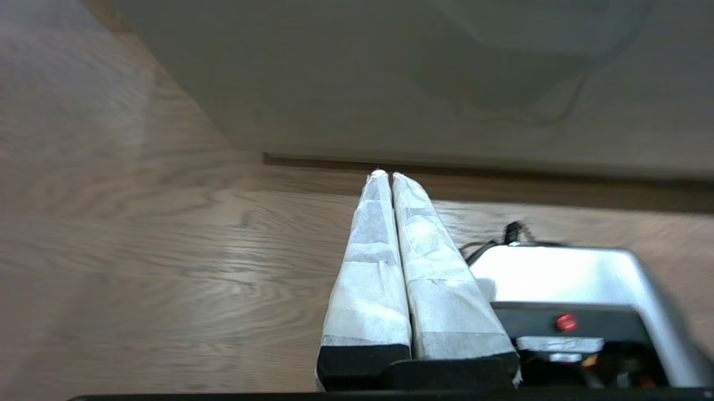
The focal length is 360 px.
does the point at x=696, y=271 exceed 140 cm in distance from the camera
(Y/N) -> N
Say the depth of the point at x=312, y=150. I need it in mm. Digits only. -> 803
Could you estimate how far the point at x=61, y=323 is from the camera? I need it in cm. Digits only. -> 80.2
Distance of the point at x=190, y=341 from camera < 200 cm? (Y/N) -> Y
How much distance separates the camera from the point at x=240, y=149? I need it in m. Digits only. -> 0.827
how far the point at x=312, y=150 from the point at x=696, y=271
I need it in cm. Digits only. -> 95.6
